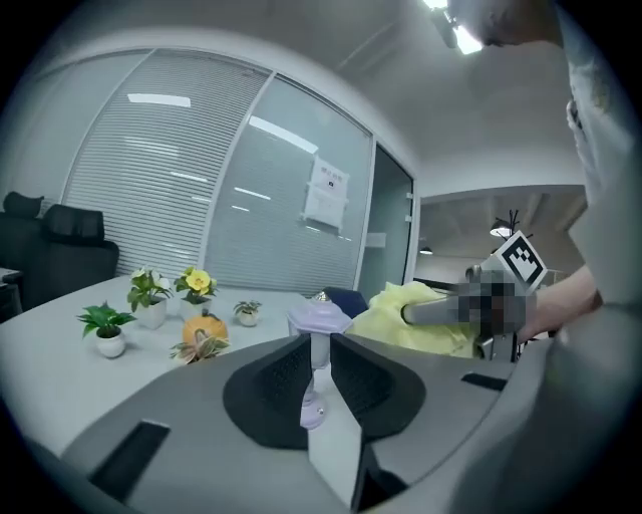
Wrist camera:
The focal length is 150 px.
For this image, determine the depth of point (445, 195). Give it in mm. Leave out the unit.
1623
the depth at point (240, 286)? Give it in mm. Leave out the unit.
805
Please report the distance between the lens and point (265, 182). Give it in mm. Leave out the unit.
834
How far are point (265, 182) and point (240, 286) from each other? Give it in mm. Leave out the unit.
642
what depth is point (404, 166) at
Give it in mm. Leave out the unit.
1633
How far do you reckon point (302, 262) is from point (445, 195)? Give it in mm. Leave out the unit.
2105
